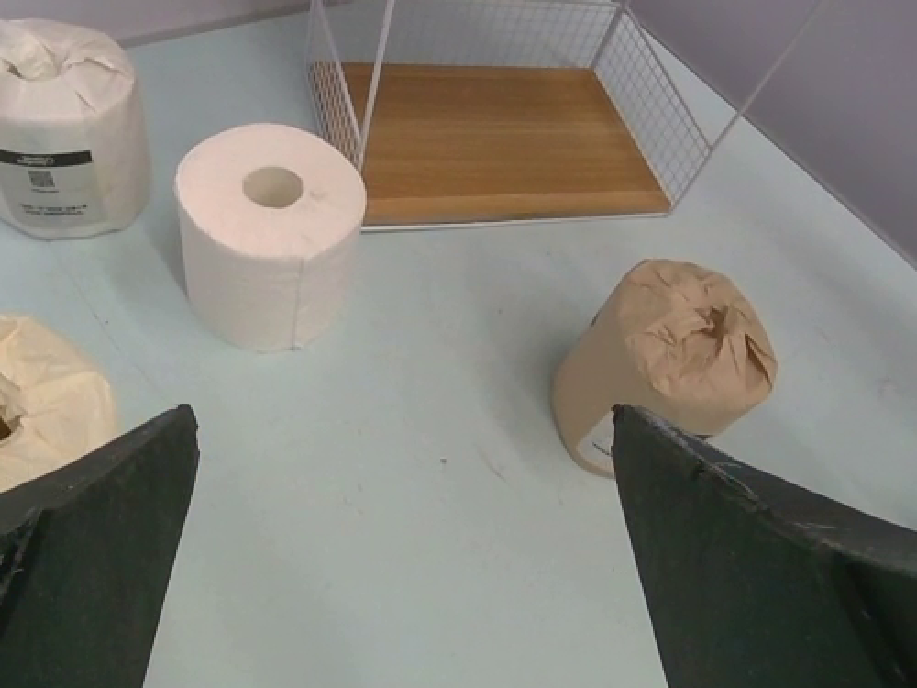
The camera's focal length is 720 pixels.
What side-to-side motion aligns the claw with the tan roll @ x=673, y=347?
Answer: Something like 151 millimetres right.
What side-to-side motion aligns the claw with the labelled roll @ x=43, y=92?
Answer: Something like 213 millimetres left.
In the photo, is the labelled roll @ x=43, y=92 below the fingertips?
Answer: No.
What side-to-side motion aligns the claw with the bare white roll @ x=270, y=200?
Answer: Something like 85 millimetres left.
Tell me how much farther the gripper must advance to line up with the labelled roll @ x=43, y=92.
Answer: Still 296 millimetres.
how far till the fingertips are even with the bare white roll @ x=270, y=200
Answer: Around 272 millimetres to go.
